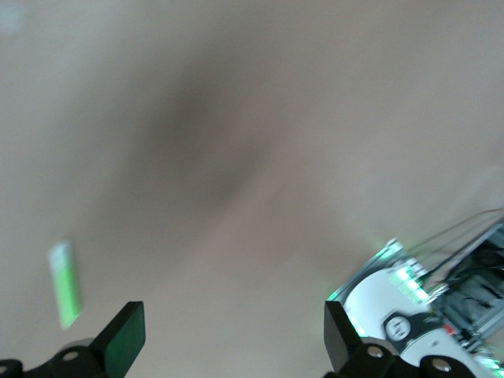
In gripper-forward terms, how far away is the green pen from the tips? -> 23.4 centimetres
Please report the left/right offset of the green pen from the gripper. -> left 24.3 centimetres
